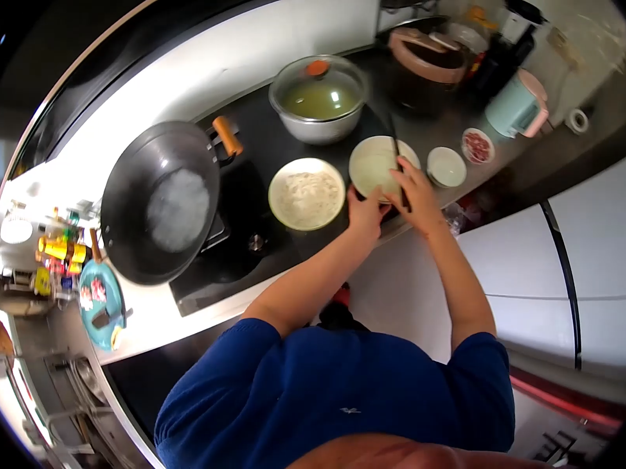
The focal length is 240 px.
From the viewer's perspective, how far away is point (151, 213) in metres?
0.544

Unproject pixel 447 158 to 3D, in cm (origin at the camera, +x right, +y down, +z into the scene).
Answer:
(35.4, -19.5, 53.6)

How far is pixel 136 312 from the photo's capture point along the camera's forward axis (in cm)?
61.9

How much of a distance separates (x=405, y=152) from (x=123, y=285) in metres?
0.932

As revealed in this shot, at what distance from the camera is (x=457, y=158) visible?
0.530 metres

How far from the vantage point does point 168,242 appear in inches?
20.99

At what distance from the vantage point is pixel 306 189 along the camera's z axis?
19.68 inches

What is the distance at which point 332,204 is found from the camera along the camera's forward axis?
491 millimetres

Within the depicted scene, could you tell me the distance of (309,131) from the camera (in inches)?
19.37

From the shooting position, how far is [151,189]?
1.809ft

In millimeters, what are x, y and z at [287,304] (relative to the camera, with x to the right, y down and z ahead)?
(-39, 107, 357)

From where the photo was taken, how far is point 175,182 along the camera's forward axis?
0.555 metres

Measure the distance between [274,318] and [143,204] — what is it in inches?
18.67

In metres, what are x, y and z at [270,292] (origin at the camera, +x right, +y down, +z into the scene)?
(-0.067, 0.092, 0.368)

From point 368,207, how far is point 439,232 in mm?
144
